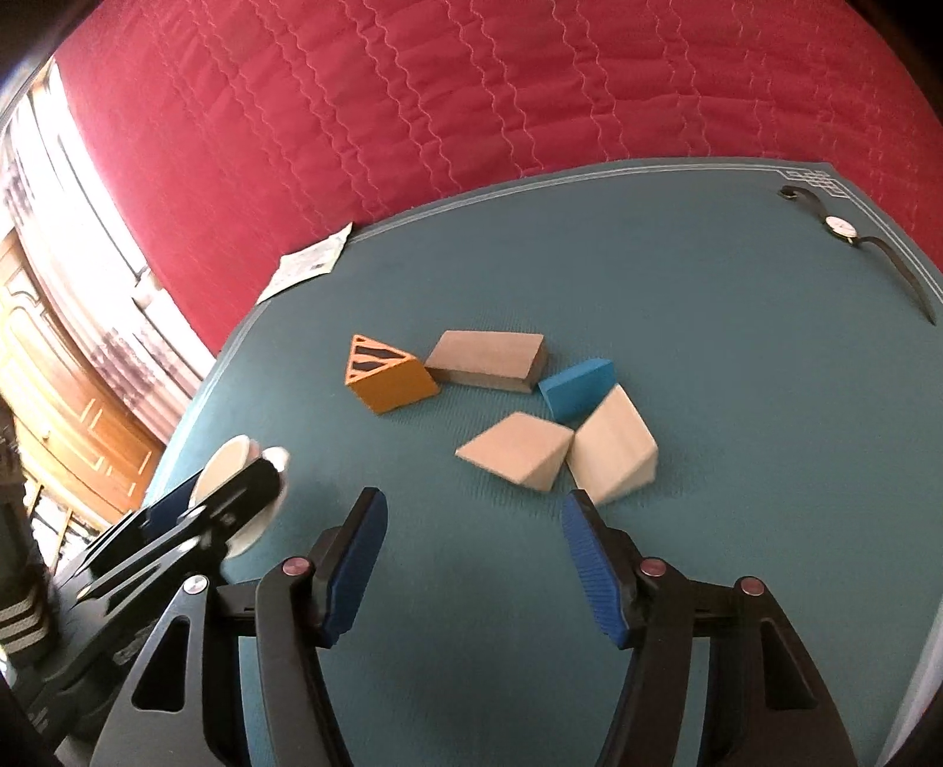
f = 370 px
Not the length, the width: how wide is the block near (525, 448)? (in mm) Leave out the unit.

33

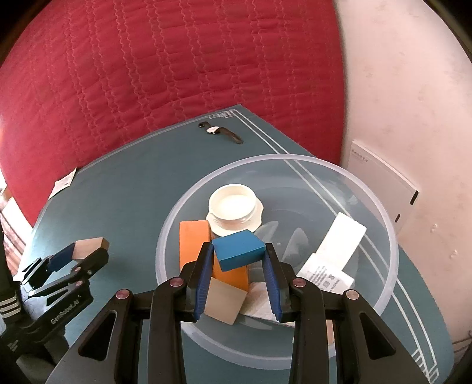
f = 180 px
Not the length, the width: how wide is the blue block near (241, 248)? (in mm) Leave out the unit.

30

